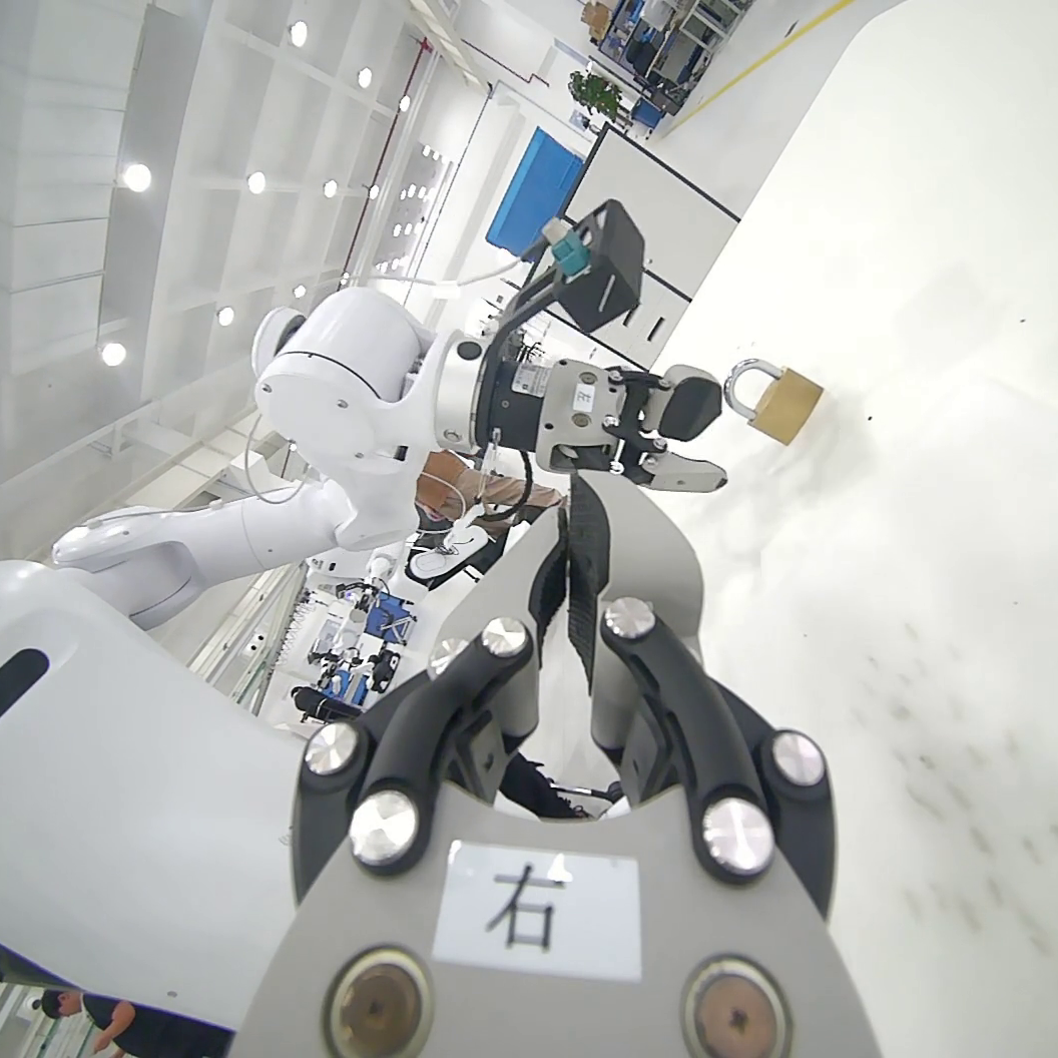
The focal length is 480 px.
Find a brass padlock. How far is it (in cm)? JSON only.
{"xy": [787, 402], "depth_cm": 31.2}
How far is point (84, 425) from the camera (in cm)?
362.5
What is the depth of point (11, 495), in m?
3.229
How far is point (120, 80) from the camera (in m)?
2.563
